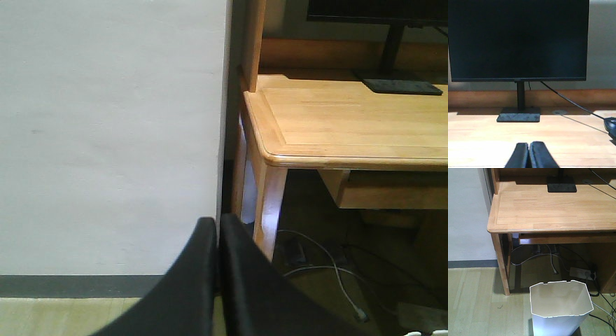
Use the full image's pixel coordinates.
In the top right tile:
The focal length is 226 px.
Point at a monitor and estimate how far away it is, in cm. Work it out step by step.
Position in the image: (515, 39)
Edges: (449, 61), (586, 61)
Size in pixels = 586 - 449 = 137 px
True size ~ 52.8 cm
Depth = focal length * true size / size in pixels = 226 * 52.8 / 137 = 87.1 cm
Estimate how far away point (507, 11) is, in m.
0.83
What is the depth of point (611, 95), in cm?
105.0
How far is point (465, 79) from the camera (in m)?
0.90
